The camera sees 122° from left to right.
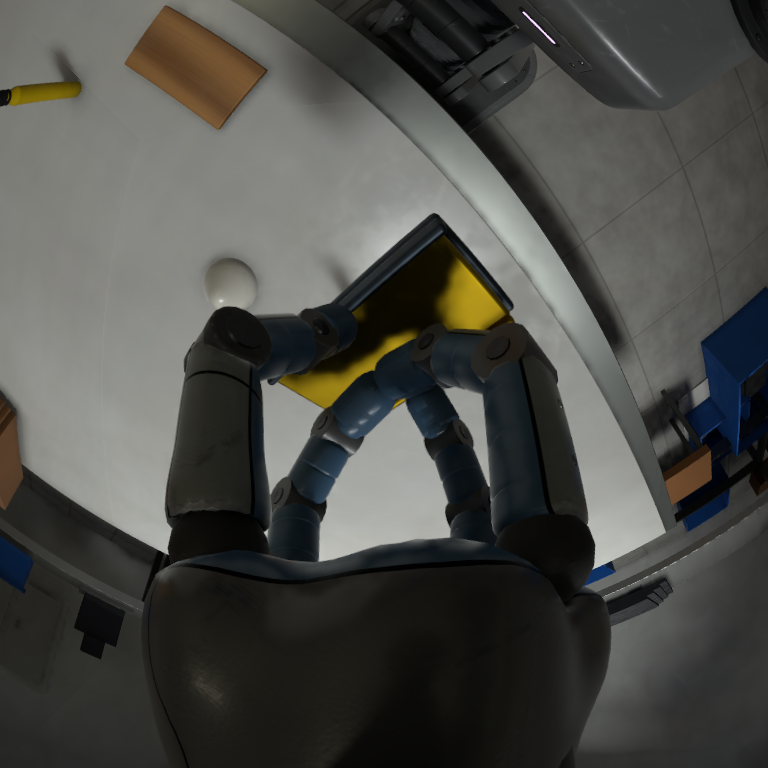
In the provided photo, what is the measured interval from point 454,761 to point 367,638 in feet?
0.049

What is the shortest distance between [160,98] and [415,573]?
456 mm

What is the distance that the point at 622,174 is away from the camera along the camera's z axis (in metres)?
0.970

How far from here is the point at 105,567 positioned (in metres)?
2.988

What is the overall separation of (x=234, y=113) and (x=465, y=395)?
462 millimetres

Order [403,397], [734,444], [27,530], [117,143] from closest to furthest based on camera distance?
[403,397] < [117,143] < [734,444] < [27,530]

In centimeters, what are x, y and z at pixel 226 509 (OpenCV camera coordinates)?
(-2.2, 1.7, 4.5)

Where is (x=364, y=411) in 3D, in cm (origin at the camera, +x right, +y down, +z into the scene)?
(-0.6, 0.9, 11.2)

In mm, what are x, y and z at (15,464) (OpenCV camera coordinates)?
(-1072, 234, 633)

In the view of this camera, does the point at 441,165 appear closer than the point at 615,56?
No

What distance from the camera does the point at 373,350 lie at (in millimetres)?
131

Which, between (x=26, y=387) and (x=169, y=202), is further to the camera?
(x=26, y=387)

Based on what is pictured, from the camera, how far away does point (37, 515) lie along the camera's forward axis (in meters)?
2.606

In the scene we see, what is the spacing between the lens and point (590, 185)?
101.8cm

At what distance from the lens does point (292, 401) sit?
518mm

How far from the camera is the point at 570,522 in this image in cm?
4.3

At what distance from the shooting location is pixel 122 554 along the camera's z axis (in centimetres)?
325.9

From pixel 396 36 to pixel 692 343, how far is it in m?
1.952

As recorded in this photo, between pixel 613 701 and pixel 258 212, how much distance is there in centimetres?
538.7

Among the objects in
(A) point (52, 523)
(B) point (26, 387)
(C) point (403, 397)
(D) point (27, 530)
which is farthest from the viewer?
(A) point (52, 523)

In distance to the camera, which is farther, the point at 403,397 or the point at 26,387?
the point at 26,387

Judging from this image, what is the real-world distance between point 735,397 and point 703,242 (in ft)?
2.720

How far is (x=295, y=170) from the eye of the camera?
31.6 centimetres
